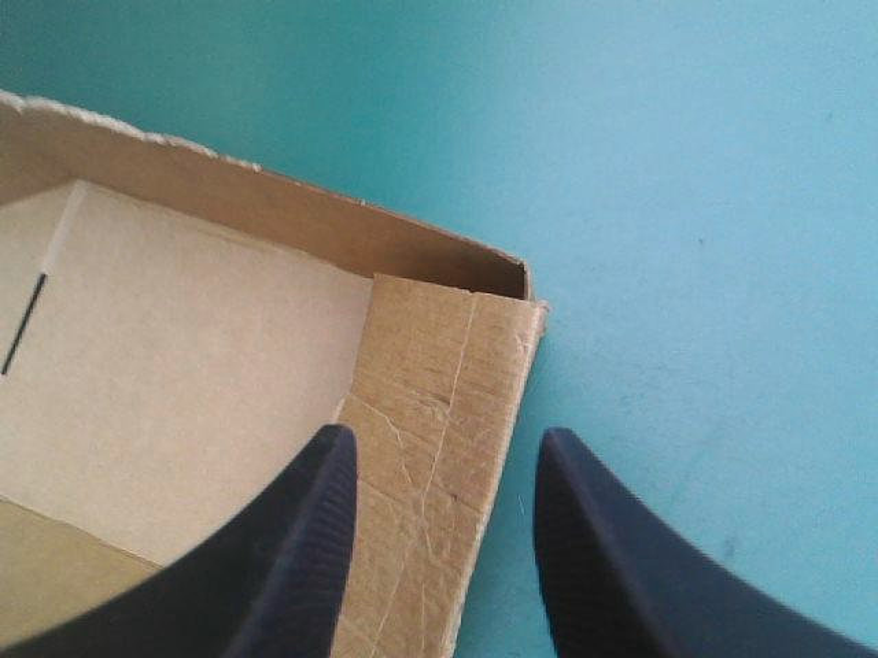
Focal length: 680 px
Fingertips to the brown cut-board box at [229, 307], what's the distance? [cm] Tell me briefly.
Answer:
Distance is 26.7 centimetres.
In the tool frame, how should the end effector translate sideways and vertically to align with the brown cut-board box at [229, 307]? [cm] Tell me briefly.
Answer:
Shift 11.3 centimetres left and 6.1 centimetres down.
